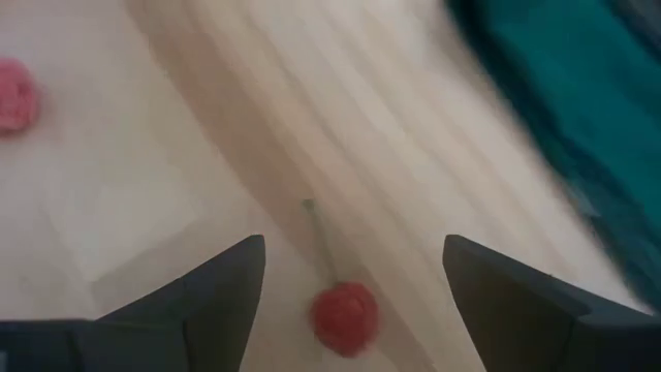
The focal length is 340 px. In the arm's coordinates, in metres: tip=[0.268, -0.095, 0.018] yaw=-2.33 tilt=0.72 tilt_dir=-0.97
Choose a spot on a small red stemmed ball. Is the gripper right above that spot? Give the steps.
Small red stemmed ball: at (344, 316)
Going straight down, the gripper lands at: (335, 261)
Error right in the picture: about 0.002 m
Error up in the picture: about -0.023 m
Picture right, in the arm's axes = (cos(yaw), sin(yaw)) = (cos(-2.33), sin(-2.33)) = (-0.688, -0.725)
Picture up, in the arm's axes = (-sin(yaw), cos(yaw)) = (0.725, -0.688)
Move = error right * picture right + error up * picture up = 0.002 * (-0.688, -0.725) + (-0.023) * (0.725, -0.688) = (-0.018, 0.014) m
Target = tip + move = (0.268, -0.095) + (-0.018, 0.014) = (0.250, -0.081) m
Distance to move = sqrt((-0.018)^2 + 0.014^2) = 0.023 m
Lined up (within 0.02 m)? 0.023 >= 0.02, so no
